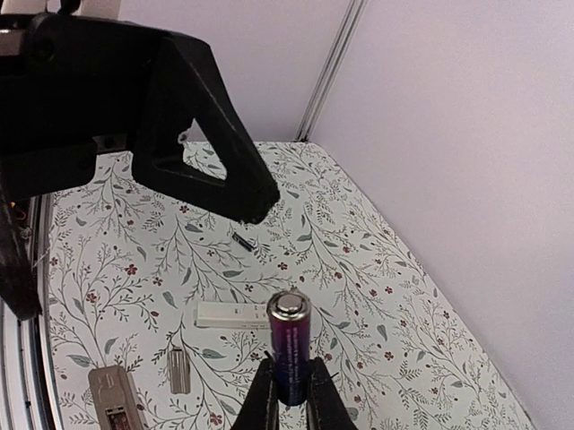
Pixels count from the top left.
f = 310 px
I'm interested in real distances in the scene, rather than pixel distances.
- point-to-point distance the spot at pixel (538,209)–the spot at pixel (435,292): 27.8 centimetres
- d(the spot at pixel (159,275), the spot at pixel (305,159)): 51.6 centimetres
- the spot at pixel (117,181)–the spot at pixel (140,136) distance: 49.6 centimetres
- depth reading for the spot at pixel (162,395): 30.2 centimetres
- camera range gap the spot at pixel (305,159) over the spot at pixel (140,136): 69.7 centimetres
